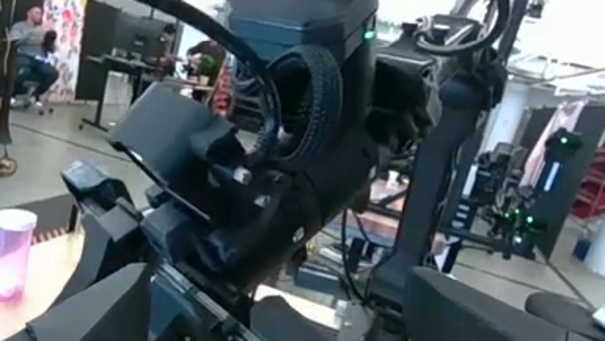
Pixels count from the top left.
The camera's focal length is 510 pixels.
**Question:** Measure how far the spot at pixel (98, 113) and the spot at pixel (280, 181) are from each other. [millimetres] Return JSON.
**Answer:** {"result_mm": 6217}

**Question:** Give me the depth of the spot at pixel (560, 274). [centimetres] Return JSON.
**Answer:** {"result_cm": 487.3}

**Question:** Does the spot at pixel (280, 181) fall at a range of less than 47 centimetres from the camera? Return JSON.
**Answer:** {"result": true}

